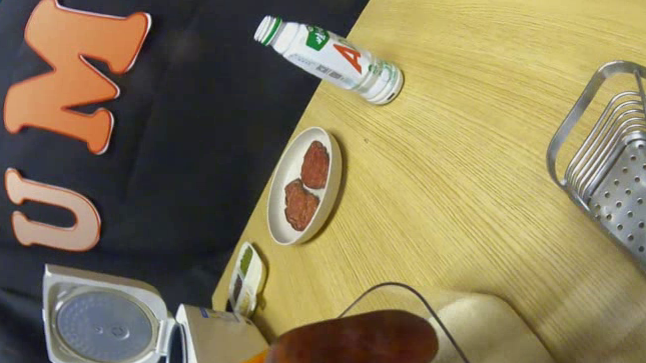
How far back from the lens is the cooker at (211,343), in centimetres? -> 35.0 cm
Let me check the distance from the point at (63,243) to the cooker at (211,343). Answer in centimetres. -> 75.5 cm
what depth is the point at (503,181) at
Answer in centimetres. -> 24.5 cm
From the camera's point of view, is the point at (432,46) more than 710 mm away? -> nope
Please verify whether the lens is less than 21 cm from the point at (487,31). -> nope
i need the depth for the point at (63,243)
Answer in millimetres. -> 731 mm
